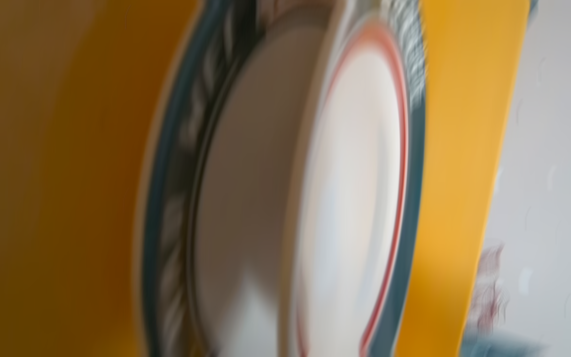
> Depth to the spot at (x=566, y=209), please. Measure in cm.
30.0 cm.
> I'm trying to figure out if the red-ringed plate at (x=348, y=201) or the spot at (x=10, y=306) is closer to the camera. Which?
The spot at (x=10, y=306).
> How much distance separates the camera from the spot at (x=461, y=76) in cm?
18.1 cm.
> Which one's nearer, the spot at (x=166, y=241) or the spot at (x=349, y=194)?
The spot at (x=166, y=241).
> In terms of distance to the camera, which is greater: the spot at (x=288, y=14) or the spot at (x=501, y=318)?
The spot at (x=501, y=318).
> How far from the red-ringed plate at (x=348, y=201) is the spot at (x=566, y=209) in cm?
29.3 cm.
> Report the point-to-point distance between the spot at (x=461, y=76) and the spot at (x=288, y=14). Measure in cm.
12.8 cm.
